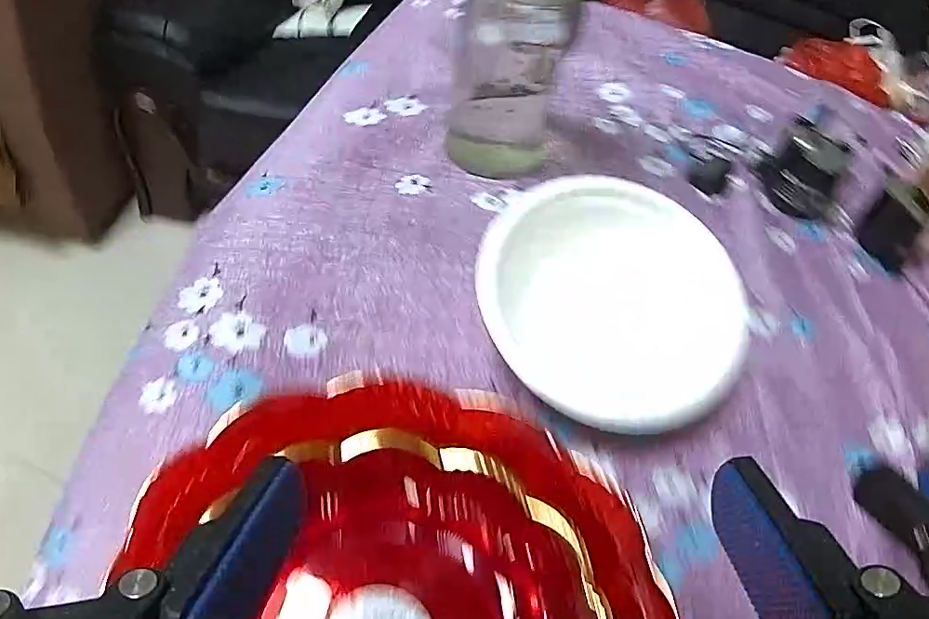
From this vantage point, how far off is the purple cloth? Tell me briefly.
The purple cloth sits 30.5 centimetres from the camera.
Is the white bowl seen at (611, 301) small enough across to fit a 27 centimetres opening? True or false?
True.
Tell me the distance from the viewpoint to the white bowl seen at (611, 301). Tell me briefly.
The distance between the lens and the white bowl seen at (611, 301) is 31.2 centimetres.
